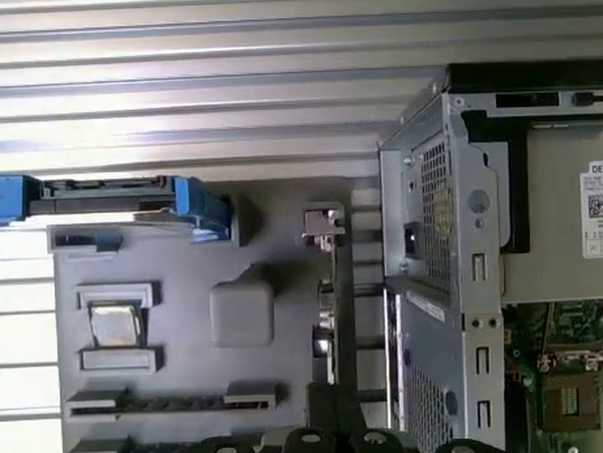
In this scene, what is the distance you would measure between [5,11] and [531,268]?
39.4 cm

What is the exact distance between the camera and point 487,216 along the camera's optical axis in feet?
0.690

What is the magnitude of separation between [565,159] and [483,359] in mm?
95

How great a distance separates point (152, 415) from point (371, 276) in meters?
0.187

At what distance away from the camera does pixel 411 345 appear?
0.297m

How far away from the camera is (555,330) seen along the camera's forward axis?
0.369m

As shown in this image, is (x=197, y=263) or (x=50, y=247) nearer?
(x=50, y=247)

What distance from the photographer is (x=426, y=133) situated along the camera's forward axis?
294mm

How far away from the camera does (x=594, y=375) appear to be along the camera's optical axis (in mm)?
368

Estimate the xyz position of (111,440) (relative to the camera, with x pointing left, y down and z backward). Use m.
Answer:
(0.136, 0.153, -0.362)

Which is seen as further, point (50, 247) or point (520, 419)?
point (520, 419)

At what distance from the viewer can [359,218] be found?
1.239 ft

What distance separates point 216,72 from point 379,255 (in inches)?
7.03

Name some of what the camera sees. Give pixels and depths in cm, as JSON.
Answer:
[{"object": "ram", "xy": [175, 404], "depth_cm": 36.0}, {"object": "grey holder", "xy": [176, 359], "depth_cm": 36.6}]

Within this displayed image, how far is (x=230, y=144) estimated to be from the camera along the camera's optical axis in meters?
0.377

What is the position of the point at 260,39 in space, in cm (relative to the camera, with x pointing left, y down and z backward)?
(3.0, -13.6, -38.0)

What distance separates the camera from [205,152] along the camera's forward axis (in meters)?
0.377

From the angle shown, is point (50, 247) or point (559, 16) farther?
point (559, 16)
